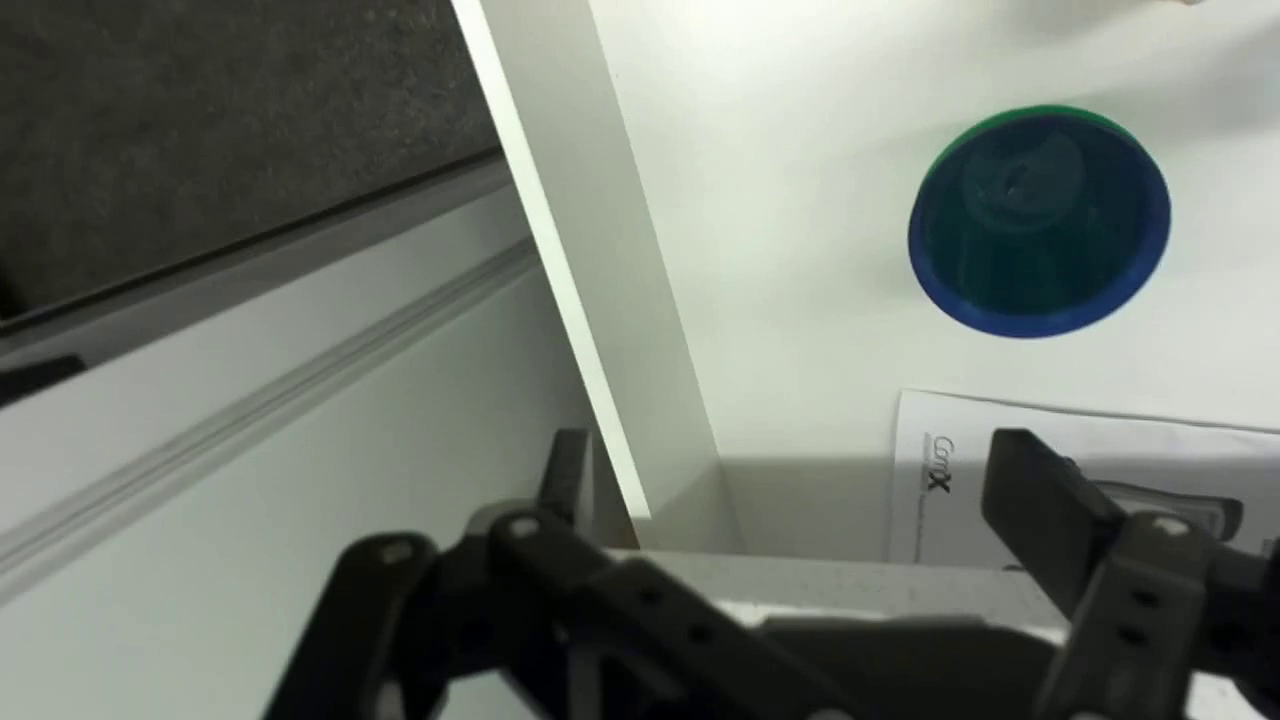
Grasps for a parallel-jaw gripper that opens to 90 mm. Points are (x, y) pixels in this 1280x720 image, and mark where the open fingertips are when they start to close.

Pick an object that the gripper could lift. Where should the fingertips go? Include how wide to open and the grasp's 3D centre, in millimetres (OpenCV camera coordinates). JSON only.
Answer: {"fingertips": [[888, 222], [1174, 221]], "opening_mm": 90, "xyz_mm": [135, -50, 261]}

